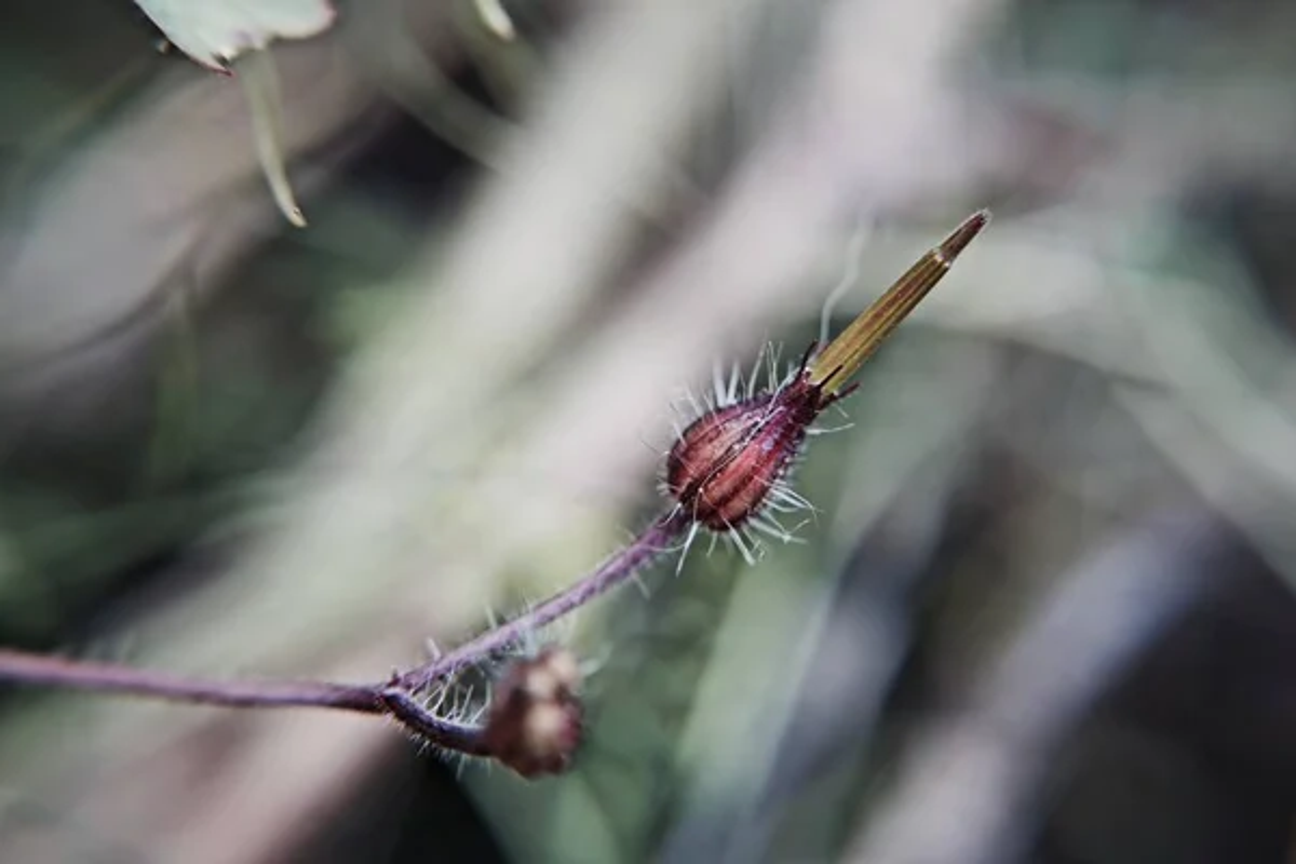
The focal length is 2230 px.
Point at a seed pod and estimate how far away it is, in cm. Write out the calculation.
Location: (787, 413)
Endpoints: (683, 513), (986, 214)
Apparent span = √((986 - 683)² + (513 - 214)²) = 426 px
Physical span ≈ 2.2 cm
Distance = focal length × physical span / apparent span = 2230 × 2.2 / 426 = 11.5 cm
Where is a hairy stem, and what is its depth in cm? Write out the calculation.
Location: (556, 603)
Endpoints: (405, 687), (687, 523)
Apparent span = √((687 - 405)² + (687 - 523)²) = 326 px
Physical span ≈ 1.7 cm
Distance = focal length × physical span / apparent span = 2230 × 1.7 / 326 = 11.6 cm
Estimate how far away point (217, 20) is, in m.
0.123
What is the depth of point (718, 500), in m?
0.116
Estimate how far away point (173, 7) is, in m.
0.120
